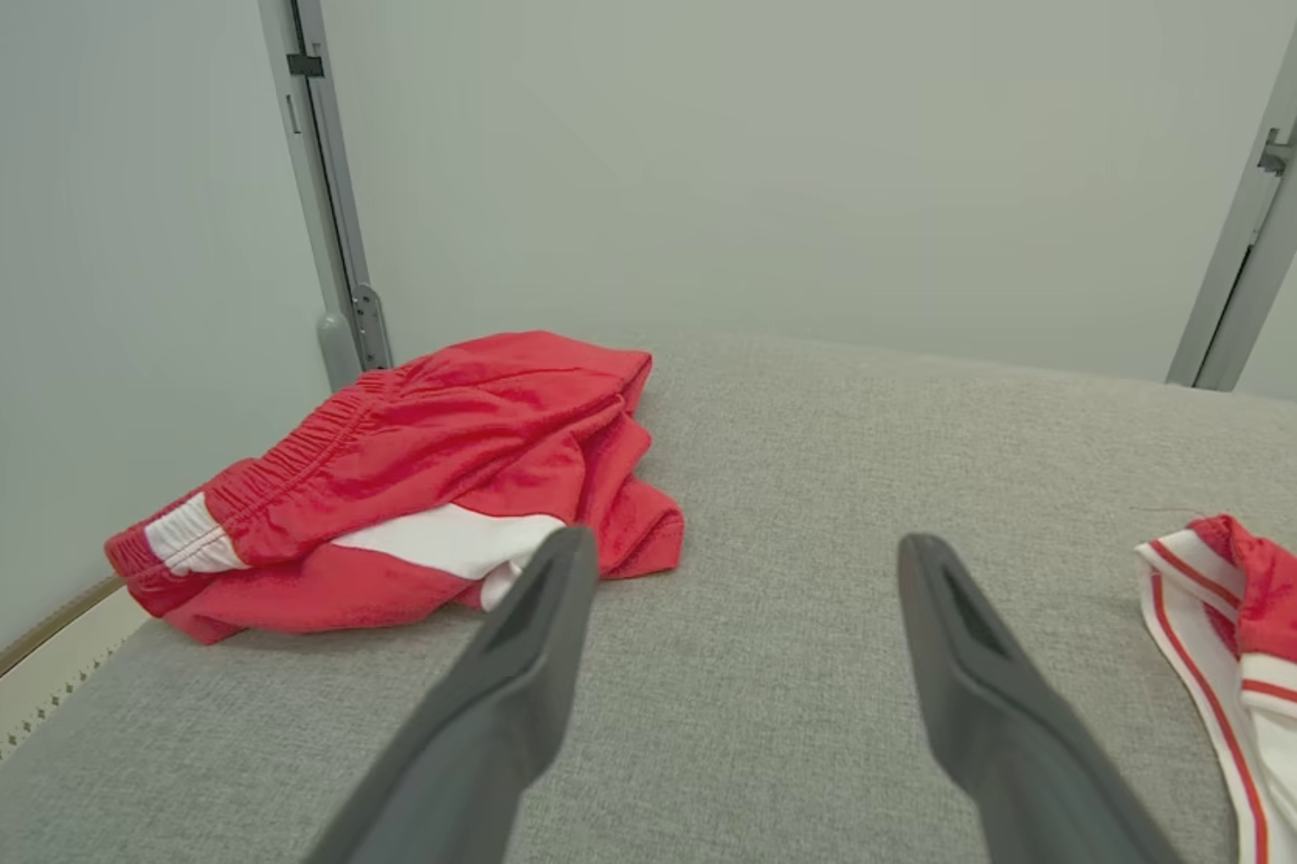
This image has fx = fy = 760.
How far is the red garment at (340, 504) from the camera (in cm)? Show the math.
Physical size ≈ 21.3 cm
Opposite edges: (108, 555), (649, 437)
Size in the image = sqrt((649 - 108)^2 + (555 - 437)^2) = 554 px
Depth = focal length * physical size / size in the image = 760 * 21.3 / 554 = 29.2 cm
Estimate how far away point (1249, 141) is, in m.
0.711
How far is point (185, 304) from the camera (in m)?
0.656
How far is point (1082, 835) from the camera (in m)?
0.065
